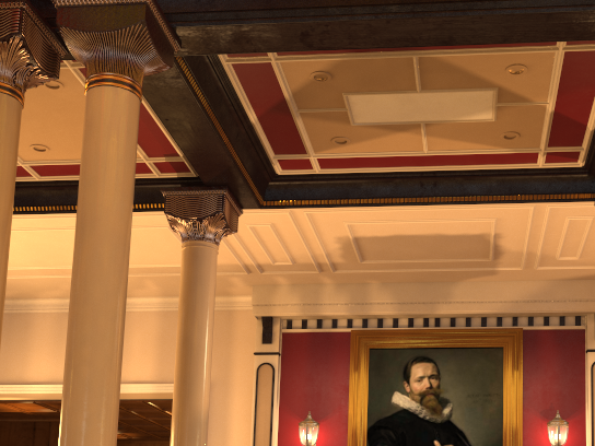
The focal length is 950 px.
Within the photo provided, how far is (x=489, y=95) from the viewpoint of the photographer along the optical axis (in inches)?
328

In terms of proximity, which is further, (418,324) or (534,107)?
(418,324)

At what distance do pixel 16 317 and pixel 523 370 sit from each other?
795cm

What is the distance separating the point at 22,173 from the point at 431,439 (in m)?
6.63

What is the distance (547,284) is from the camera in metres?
13.5

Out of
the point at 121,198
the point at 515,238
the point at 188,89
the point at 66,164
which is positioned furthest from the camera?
the point at 515,238

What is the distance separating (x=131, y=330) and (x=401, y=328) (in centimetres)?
423

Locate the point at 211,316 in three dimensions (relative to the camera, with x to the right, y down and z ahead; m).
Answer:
(-0.84, 0.92, 9.52)

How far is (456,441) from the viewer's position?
523 inches

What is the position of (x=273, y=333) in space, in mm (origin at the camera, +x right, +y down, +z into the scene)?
(-341, 1645, 14253)

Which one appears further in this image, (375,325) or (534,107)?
(375,325)

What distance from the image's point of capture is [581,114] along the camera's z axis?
855cm

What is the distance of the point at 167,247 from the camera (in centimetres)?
1282

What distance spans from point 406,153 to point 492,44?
8.34ft

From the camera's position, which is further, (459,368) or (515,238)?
(459,368)

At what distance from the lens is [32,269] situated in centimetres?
1396

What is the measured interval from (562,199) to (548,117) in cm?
134

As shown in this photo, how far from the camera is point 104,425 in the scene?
19.5ft

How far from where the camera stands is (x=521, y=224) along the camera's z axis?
37.6ft

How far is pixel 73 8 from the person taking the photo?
6.76 metres

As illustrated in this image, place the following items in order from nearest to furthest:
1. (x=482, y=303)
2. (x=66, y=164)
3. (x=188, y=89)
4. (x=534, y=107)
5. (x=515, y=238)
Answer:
(x=188, y=89) → (x=534, y=107) → (x=66, y=164) → (x=515, y=238) → (x=482, y=303)

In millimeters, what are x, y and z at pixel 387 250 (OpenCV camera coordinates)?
(1179, 362, 12573)

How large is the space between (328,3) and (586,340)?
832 cm
